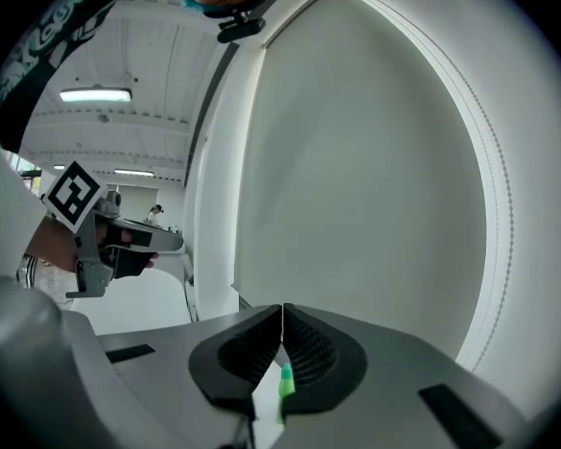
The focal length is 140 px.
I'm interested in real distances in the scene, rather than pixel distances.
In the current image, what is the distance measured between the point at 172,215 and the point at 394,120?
6315 mm

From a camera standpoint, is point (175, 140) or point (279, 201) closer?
point (279, 201)

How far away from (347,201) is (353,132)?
148mm

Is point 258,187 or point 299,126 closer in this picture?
point 299,126

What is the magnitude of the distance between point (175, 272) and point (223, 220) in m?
1.274

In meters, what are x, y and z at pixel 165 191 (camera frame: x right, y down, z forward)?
(-4.434, -1.316, 4.684)

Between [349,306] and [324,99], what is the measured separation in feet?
1.647

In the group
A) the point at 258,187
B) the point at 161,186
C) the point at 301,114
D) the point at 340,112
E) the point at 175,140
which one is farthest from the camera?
the point at 161,186

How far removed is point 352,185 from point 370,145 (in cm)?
8.5

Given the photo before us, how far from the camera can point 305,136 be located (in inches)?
14.47

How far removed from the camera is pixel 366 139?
0.765 ft

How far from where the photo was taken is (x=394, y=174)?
0.196 metres

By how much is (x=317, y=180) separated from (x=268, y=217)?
0.216 metres

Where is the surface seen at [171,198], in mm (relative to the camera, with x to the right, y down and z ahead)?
(-4208, -1051, 4787)

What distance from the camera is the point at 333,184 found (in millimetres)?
294

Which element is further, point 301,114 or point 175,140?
point 175,140

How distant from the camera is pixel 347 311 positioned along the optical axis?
0.243m

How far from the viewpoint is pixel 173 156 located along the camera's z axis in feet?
10.675

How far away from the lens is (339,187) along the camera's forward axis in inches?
11.05

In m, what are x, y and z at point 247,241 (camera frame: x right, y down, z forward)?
(-0.138, 0.071, 0.601)

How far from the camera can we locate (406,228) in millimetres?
181

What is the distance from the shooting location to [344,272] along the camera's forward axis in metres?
0.259

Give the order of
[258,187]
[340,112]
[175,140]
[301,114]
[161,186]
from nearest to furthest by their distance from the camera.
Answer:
[340,112] → [301,114] → [258,187] → [175,140] → [161,186]
